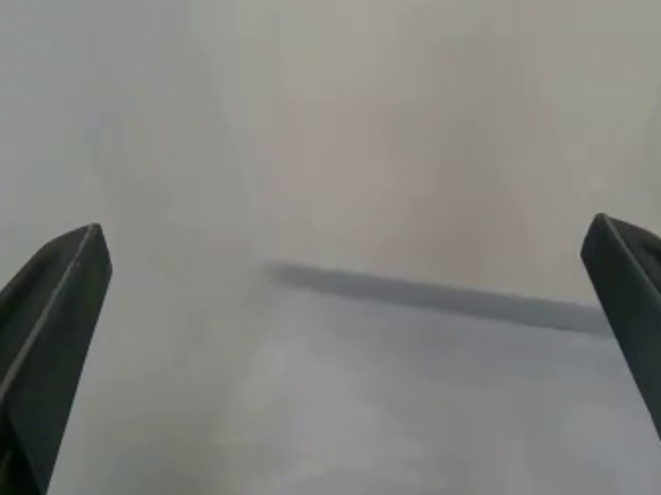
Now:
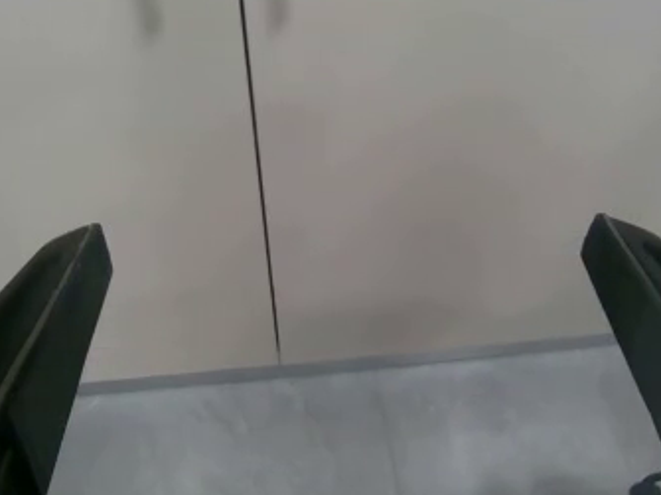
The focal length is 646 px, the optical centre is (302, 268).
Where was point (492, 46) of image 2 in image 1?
out of view
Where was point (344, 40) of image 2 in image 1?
out of view
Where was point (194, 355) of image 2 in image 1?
[537, 282]
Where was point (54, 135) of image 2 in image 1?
[530, 47]
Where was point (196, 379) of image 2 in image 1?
[507, 318]
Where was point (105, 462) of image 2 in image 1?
[419, 363]
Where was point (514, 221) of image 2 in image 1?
out of view
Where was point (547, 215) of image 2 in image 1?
out of view
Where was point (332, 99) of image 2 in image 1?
out of view
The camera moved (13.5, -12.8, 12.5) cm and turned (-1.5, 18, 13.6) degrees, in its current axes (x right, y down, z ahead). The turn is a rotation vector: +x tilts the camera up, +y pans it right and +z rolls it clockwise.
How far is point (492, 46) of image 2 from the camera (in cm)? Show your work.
Match in image 1: out of view, so can't triangulate
Depth ~ 41.5 cm
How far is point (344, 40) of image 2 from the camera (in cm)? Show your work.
Match in image 1: out of view, so can't triangulate
Depth ~ 39.9 cm
